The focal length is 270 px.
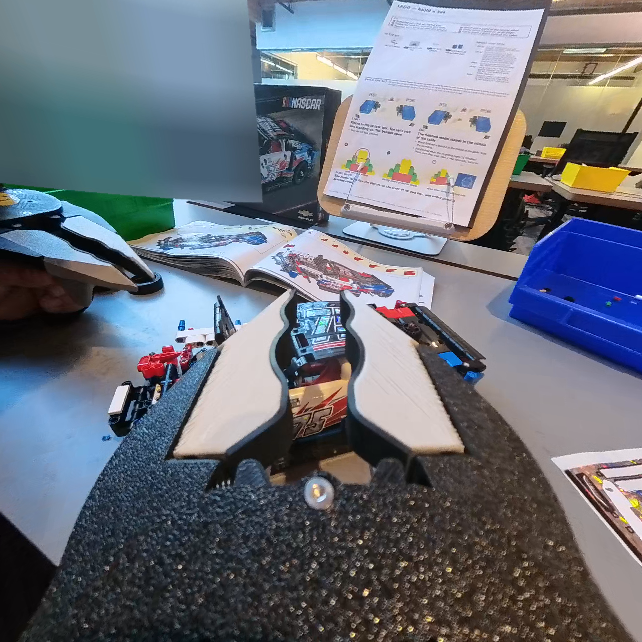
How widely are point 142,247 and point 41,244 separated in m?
0.242

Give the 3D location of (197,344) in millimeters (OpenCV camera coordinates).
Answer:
(-104, 20, 228)

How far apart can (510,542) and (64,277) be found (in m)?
0.307

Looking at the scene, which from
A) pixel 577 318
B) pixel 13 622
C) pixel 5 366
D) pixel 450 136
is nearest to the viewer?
pixel 13 622

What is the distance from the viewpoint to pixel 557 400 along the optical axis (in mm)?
266

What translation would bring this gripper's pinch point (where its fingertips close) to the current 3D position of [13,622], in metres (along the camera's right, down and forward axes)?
(-0.192, 0.203, 0.016)

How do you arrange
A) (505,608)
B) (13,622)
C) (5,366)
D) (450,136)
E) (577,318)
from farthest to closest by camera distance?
1. (450,136)
2. (577,318)
3. (5,366)
4. (13,622)
5. (505,608)

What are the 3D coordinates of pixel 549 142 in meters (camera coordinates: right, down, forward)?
(3.621, -2.826, 4.268)

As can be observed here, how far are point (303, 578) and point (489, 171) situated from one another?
2.002 ft

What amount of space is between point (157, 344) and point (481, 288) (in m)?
0.485

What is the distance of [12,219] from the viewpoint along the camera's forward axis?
0.729 feet

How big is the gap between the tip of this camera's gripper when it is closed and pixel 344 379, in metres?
0.076

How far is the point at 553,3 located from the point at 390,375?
23.991 ft

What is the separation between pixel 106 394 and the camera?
230 mm

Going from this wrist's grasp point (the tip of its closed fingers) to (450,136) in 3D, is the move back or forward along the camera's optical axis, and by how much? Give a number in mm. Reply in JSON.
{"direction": "forward", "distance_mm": 337}

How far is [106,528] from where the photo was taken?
0.050m

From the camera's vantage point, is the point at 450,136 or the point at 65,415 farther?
the point at 450,136

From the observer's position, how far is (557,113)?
4.628 metres

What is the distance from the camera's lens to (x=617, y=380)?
29.7 cm

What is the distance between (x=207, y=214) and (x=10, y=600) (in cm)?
67.2

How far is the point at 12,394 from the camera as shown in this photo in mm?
223

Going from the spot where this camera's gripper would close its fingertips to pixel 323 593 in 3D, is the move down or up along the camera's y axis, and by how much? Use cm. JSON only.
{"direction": "down", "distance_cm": 5.4}

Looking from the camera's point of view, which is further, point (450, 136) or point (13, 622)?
point (450, 136)

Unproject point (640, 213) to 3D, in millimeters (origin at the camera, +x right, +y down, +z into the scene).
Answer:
(1608, -540, 1356)

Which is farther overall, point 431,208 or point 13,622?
point 431,208

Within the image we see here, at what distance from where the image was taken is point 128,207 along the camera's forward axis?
45.9cm

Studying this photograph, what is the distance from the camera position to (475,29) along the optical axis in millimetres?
508
